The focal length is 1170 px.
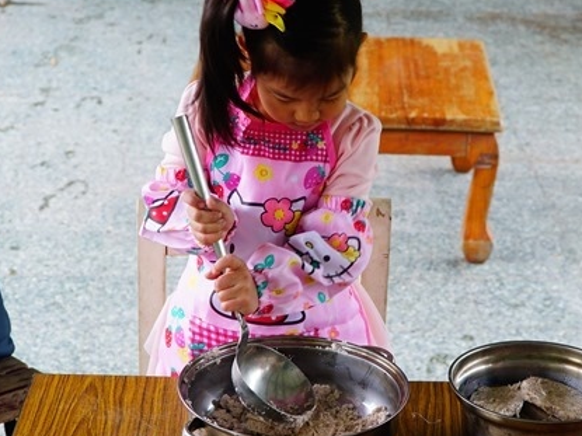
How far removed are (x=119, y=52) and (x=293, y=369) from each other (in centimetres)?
403

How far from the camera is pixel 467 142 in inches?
134

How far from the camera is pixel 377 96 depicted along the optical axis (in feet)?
11.5

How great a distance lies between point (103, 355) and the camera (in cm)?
310

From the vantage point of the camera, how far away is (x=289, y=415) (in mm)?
1522

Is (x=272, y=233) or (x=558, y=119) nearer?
(x=272, y=233)

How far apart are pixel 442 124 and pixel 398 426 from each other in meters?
1.88

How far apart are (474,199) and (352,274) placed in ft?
5.85

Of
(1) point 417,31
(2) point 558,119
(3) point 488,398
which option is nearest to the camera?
(3) point 488,398

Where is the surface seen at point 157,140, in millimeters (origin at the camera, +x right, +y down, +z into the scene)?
(-501, -291, 4432)

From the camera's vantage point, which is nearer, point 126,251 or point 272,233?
point 272,233

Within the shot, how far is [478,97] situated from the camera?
3.48 m

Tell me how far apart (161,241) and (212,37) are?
1.20ft

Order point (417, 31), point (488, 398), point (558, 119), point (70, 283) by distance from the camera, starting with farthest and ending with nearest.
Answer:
point (417, 31) → point (558, 119) → point (70, 283) → point (488, 398)

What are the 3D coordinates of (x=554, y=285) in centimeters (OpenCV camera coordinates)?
(79, 20, 348)

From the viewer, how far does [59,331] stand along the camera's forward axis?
320 cm

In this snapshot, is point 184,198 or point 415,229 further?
point 415,229

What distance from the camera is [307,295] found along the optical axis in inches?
73.8

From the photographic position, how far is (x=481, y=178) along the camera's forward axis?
139 inches

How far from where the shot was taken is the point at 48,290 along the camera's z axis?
3.39 m

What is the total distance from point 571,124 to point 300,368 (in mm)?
3332

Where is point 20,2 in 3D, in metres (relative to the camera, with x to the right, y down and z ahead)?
(-1.40, -1.12, 6.12)

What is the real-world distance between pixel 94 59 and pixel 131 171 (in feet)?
4.23
